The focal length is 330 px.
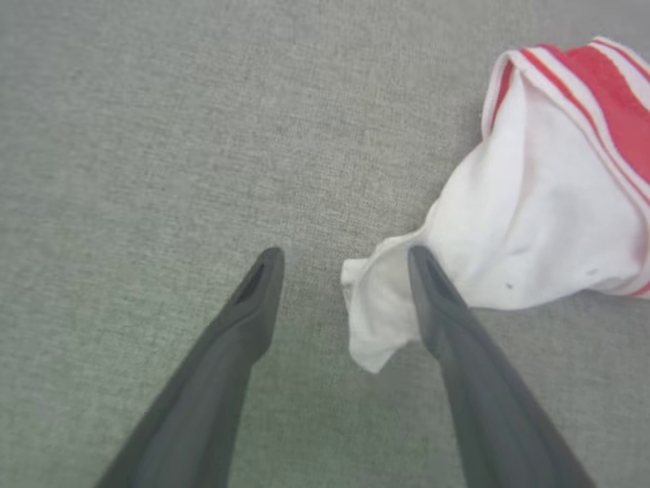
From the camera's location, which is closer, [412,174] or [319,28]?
[412,174]

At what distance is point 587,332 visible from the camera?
0.124 meters

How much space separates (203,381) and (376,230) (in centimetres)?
8.3

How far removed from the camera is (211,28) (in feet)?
0.508

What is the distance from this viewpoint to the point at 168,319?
119 mm

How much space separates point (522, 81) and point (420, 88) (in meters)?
0.048

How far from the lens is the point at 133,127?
5.41 inches

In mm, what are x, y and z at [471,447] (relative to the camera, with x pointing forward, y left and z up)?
(60, -27, -38)

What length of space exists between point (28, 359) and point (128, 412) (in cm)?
3.8

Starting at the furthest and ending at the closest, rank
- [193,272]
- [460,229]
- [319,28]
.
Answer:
[319,28] > [193,272] > [460,229]

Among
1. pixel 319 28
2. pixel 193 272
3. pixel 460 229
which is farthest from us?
pixel 319 28

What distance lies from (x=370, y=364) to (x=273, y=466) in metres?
0.045

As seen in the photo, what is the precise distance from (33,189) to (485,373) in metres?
0.160

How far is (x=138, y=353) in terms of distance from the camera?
0.117 metres

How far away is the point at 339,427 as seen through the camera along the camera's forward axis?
114mm

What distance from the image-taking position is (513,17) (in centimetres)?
17.3

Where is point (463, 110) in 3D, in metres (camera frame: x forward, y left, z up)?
(0.147, -0.064, 0.062)

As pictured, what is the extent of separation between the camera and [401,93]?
0.148m

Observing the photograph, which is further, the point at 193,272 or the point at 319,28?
the point at 319,28

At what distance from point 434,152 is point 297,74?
0.070 metres

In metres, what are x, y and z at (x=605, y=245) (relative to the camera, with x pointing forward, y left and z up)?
(0.097, -0.090, 0.000)

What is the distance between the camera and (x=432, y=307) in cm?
7.9

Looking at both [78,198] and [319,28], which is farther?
[319,28]
